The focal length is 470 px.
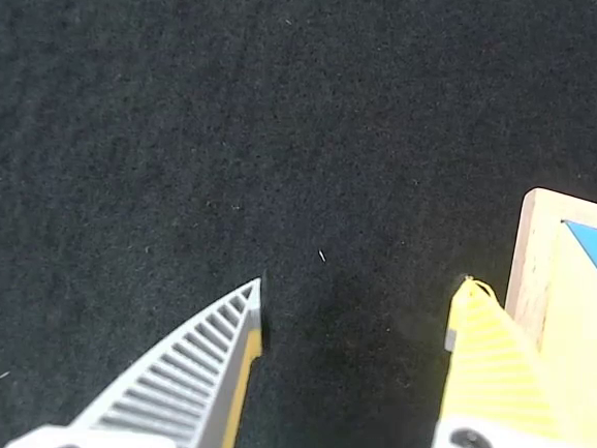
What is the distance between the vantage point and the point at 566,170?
0.595ft

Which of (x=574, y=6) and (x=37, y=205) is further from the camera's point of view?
(x=574, y=6)

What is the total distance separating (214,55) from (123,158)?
55 millimetres

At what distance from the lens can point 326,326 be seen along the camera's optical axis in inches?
6.40

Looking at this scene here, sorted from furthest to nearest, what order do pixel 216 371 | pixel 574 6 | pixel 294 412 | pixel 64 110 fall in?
pixel 574 6 → pixel 64 110 → pixel 294 412 → pixel 216 371

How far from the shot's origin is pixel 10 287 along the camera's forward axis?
0.527 ft

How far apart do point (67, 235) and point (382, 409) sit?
0.12 m

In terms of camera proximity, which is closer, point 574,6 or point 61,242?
point 61,242

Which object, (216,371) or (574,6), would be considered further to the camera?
(574,6)

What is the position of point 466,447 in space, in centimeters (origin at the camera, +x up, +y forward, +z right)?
(-3.6, 7.7, 2.7)

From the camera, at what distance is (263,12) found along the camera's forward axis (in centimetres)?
19.3

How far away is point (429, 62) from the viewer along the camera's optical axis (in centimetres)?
19.0

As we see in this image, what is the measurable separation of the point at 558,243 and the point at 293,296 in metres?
0.10

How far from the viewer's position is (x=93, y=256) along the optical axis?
16.4cm

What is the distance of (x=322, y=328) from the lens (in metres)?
0.16

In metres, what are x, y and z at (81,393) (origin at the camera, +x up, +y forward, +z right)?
(-0.055, 0.153, -0.071)

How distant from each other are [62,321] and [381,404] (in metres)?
0.11

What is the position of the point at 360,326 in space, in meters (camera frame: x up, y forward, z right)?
(-0.035, 0.163, 0.022)

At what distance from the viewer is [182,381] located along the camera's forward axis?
9.2 centimetres

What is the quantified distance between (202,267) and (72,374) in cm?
5.4

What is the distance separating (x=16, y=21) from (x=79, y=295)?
11.5 cm

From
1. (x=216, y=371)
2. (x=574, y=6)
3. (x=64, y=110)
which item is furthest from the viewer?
(x=574, y=6)

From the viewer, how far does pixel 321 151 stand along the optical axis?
7.03 inches
